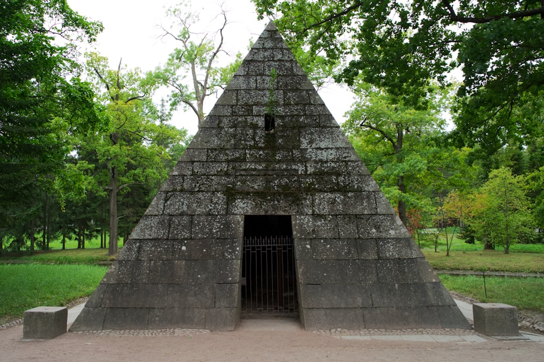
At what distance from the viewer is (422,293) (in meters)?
5.89

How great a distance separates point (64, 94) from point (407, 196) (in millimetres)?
13438

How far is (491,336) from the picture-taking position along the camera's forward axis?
559 centimetres

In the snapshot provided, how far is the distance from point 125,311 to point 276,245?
9.34 feet

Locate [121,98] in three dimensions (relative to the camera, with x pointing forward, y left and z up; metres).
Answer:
(22.16, 9.68, 5.34)

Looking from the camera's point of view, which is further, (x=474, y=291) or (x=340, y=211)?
(x=474, y=291)

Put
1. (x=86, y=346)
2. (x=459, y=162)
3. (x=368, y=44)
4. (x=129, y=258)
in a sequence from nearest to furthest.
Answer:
(x=86, y=346), (x=129, y=258), (x=368, y=44), (x=459, y=162)

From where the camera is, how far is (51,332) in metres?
5.49

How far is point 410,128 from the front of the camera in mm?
16922

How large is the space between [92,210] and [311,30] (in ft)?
79.2

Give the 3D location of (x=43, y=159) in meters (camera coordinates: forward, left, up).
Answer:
(10.51, 6.98, 0.66)

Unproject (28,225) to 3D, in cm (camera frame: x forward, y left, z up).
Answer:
(2731, 1936, -352)

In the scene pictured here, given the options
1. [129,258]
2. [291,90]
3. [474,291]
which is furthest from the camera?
[474,291]

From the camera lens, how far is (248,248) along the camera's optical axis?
997cm

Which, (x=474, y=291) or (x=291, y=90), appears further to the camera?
(x=474, y=291)

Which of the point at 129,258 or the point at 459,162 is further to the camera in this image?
the point at 459,162

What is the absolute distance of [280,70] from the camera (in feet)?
24.4

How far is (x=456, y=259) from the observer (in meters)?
19.8

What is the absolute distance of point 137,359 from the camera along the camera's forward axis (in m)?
4.59

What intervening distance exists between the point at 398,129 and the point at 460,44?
9.63 m

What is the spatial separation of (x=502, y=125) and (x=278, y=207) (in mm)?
6959

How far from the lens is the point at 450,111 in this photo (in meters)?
16.8

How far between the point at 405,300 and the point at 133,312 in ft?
15.1
